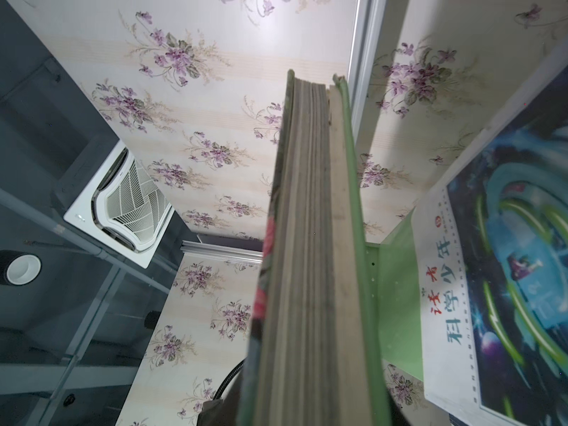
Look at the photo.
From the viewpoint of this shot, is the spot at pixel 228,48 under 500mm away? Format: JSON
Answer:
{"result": true}
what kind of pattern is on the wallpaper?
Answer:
purple flowers on a cream background
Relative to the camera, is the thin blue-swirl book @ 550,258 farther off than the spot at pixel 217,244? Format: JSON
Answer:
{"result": false}
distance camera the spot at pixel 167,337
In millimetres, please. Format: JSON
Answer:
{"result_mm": 845}
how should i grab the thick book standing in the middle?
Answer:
grip both covers so it stays shut
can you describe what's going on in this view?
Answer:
the camera is looking up past a thick upright book with its page edges showing, and there's a blue illustrated book with chinese writing on the right. behind them are papered walls, and a dark ceiling with a white vent-like unit is on the left.
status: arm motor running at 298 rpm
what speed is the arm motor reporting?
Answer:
298 rpm
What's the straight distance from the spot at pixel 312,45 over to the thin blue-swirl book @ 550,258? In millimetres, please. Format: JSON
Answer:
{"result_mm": 364}
